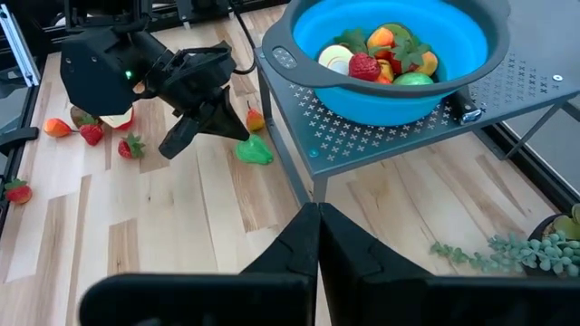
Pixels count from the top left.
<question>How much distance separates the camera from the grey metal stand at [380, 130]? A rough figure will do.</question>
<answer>Approximately 30 cm.</answer>
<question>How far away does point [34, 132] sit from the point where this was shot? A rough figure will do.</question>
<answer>It's roughly 50 cm from the lens.</answer>
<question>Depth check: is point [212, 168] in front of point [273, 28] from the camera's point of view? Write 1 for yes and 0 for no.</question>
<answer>0</answer>
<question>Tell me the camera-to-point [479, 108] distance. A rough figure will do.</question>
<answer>It's 31 cm away.</answer>
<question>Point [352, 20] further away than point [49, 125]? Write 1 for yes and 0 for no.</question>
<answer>0</answer>
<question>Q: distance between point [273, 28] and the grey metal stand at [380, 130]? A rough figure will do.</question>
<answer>It's about 15 cm.</answer>
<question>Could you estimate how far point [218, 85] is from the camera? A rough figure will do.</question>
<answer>Looks like 37 cm.</answer>
